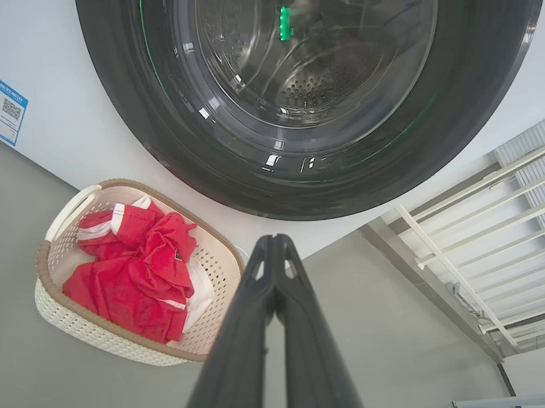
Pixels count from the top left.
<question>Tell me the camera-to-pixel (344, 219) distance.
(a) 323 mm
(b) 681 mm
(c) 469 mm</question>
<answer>(c) 469 mm</answer>
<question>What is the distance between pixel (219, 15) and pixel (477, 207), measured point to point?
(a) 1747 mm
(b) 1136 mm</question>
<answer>(a) 1747 mm</answer>
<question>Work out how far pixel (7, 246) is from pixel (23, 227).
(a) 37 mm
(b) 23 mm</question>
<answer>(a) 37 mm</answer>
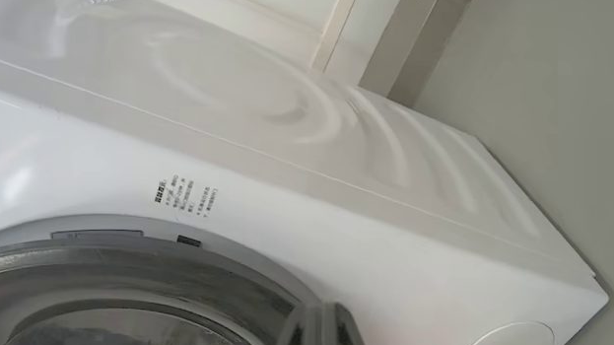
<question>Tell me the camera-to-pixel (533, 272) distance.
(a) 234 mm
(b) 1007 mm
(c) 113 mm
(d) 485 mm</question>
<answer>(d) 485 mm</answer>
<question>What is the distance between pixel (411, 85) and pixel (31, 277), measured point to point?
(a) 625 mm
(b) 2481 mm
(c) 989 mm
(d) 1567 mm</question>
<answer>(c) 989 mm</answer>
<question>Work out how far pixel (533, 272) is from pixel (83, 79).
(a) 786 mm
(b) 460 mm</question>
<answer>(b) 460 mm</answer>
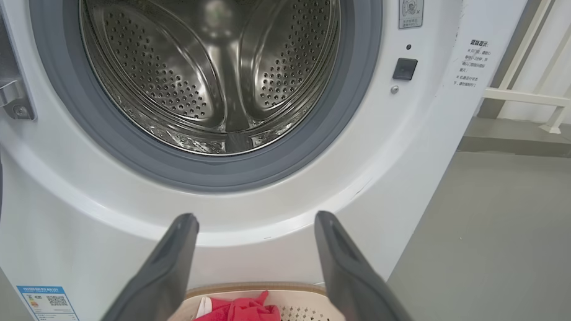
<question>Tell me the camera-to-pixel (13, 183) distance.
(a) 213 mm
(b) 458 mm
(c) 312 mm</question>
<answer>(c) 312 mm</answer>
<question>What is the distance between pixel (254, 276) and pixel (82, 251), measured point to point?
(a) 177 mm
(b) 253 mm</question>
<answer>(b) 253 mm</answer>
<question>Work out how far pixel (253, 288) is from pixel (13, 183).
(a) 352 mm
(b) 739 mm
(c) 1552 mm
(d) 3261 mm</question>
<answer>(a) 352 mm</answer>
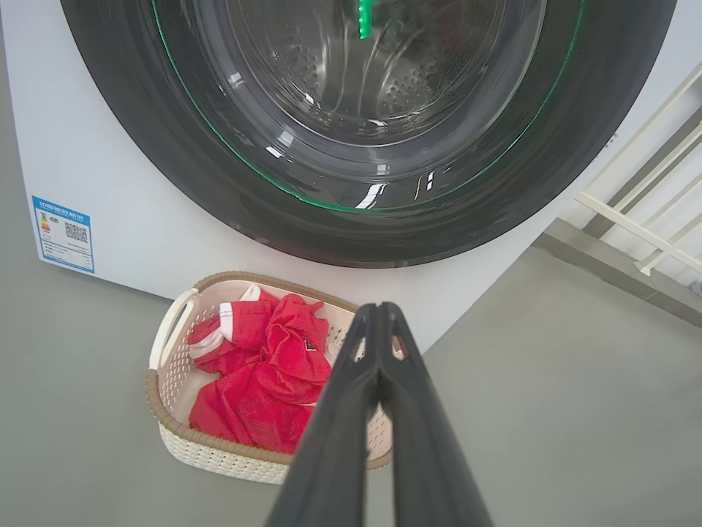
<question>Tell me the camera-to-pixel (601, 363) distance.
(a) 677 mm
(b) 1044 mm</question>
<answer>(b) 1044 mm</answer>
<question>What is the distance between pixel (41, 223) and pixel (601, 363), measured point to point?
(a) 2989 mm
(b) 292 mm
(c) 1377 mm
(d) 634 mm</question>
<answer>(c) 1377 mm</answer>
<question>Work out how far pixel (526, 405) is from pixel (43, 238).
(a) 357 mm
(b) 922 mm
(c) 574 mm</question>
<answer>(b) 922 mm</answer>
